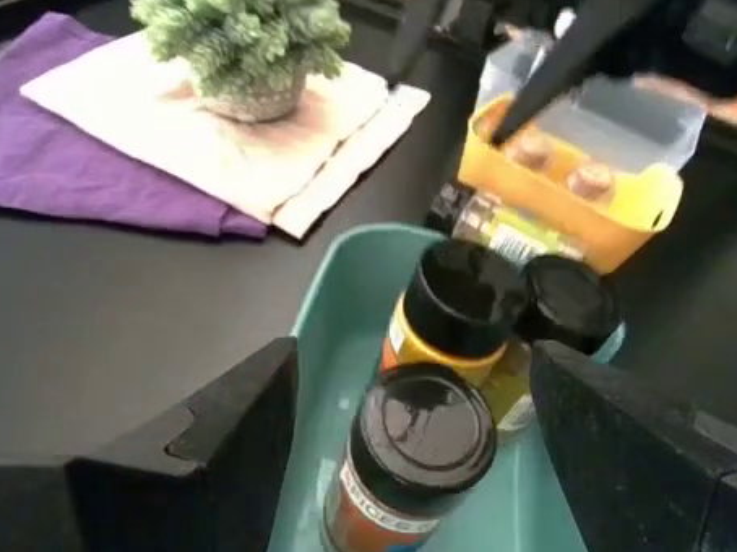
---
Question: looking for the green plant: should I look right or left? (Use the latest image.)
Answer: Left.

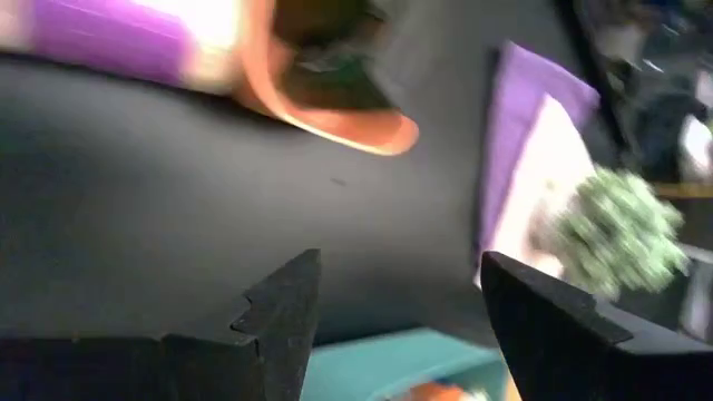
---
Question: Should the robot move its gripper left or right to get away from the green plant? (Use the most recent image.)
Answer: Left.

